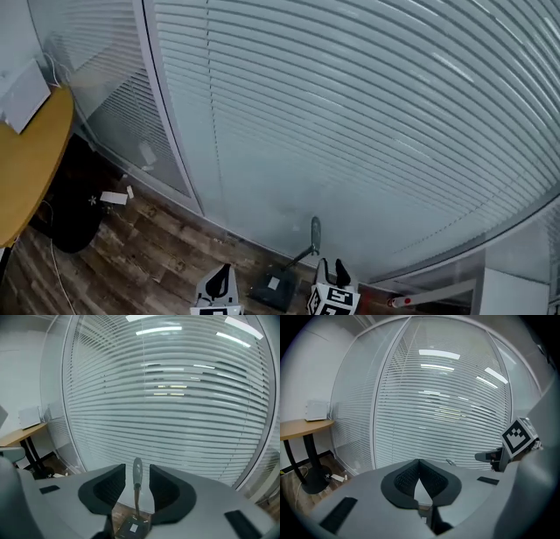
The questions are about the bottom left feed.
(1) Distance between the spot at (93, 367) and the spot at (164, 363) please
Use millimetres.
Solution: ~264 millimetres
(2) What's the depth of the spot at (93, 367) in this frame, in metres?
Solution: ~0.237 metres
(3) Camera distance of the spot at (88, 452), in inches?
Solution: ~16.9 inches
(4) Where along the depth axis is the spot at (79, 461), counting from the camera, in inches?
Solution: ~20.7 inches
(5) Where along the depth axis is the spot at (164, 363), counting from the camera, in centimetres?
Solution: ~16.9 centimetres
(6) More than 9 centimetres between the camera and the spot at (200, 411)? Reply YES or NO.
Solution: YES
